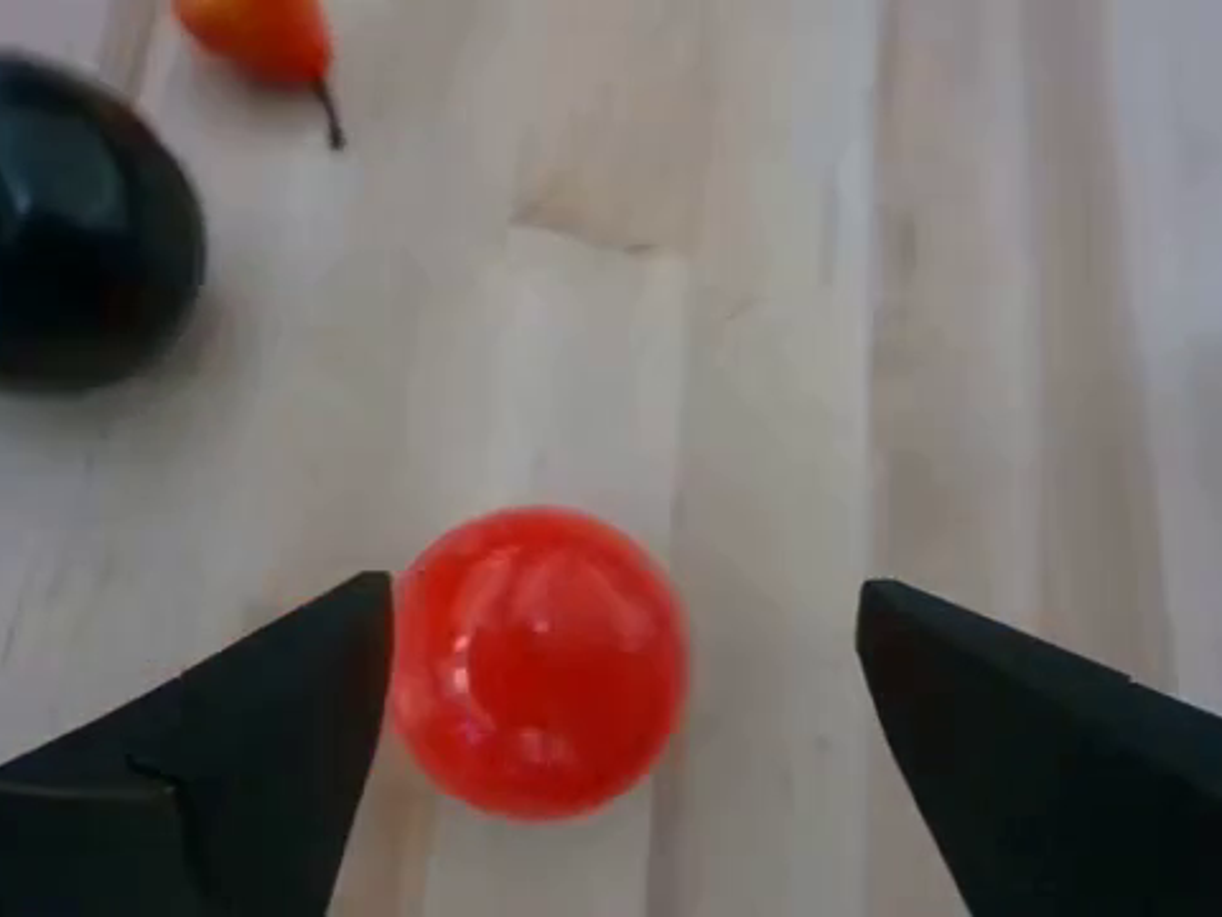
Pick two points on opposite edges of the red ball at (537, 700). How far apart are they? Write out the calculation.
Real span ≈ 5.0 cm
Opposite edges: (532, 818), (546, 508)
Span in the image = √((546 - 532)² + (818 - 508)²) = 310 px
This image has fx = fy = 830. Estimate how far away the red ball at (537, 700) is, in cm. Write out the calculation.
Depth = focal length × real span / span in the image = 830 × 5.0 / 310 = 13.4 cm
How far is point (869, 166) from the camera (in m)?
0.208
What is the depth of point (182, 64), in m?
0.186
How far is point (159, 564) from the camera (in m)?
0.162
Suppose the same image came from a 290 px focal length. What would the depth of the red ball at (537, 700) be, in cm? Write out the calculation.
Depth = focal length × real span / span in the image = 290 × 5.0 / 310 = 4.7 cm
